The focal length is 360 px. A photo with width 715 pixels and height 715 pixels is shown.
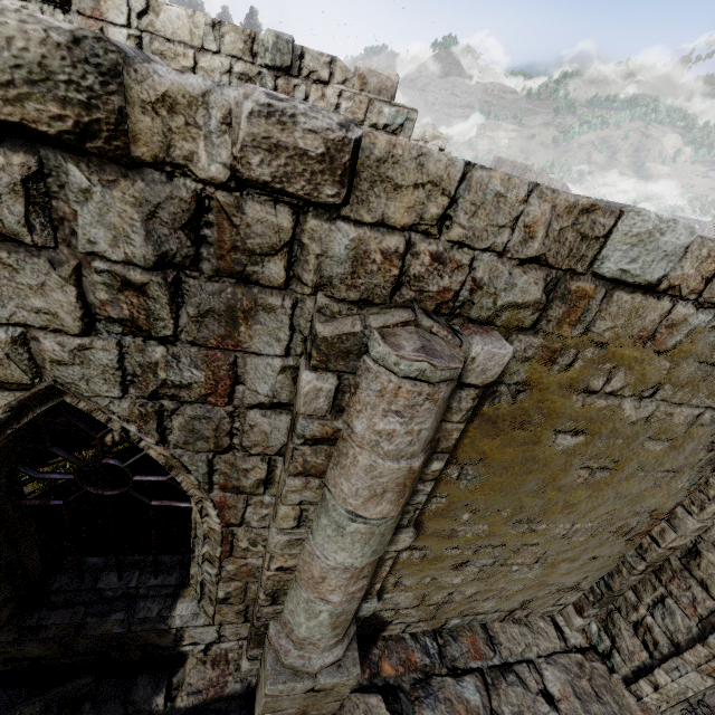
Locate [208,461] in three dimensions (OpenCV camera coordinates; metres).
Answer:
(-1.16, 0.81, 2.78)

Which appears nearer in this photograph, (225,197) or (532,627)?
(225,197)

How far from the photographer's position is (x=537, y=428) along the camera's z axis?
10.7 feet

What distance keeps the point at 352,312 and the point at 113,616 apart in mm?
4322

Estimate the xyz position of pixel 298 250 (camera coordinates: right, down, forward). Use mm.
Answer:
(-333, -606, 2029)

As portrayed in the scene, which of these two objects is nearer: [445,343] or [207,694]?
[445,343]

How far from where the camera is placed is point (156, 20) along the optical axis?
426cm

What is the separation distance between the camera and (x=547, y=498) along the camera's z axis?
13.0 feet

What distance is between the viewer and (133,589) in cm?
402

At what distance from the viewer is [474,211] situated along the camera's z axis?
2.09m

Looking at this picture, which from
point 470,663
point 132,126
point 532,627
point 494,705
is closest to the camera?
point 132,126

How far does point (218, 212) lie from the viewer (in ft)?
6.08

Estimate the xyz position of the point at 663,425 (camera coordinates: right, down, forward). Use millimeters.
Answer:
(3080, 681, 3604)

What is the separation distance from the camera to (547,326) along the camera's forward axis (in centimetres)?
266

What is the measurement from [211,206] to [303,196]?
0.47 m

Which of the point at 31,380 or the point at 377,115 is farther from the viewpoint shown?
the point at 377,115

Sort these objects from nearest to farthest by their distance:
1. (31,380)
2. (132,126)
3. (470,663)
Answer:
(132,126), (31,380), (470,663)

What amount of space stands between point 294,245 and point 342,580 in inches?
107

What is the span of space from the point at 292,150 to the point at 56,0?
482 cm

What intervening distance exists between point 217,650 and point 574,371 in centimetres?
534

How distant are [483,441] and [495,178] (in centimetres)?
217

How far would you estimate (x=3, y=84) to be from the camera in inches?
55.9

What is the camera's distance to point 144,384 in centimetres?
232
